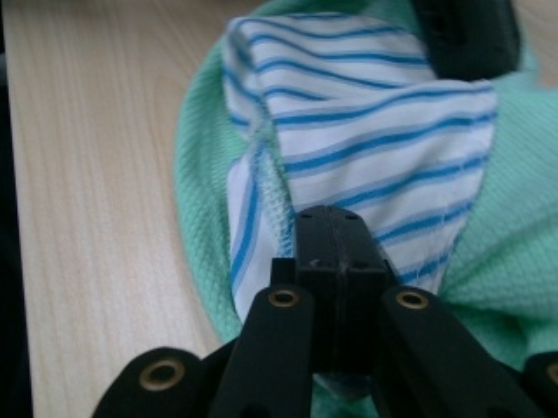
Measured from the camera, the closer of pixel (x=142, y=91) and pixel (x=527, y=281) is pixel (x=527, y=281).
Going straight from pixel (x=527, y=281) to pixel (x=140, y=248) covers 11.2 cm.
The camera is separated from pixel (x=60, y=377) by 11.1 cm.
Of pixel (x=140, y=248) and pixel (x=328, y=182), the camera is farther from pixel (x=140, y=248).
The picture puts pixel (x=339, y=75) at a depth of 14.2 cm.
